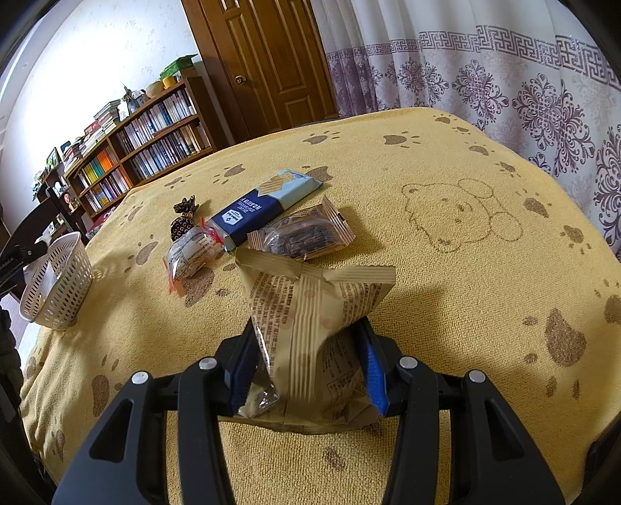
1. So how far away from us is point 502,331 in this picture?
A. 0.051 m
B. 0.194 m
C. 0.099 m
C.
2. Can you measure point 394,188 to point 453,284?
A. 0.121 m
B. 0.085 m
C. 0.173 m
A.
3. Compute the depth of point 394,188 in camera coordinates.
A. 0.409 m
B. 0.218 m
B.
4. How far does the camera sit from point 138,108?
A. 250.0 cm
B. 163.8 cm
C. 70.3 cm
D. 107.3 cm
D.
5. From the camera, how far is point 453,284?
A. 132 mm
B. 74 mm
A.
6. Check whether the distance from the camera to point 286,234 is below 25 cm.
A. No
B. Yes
B.
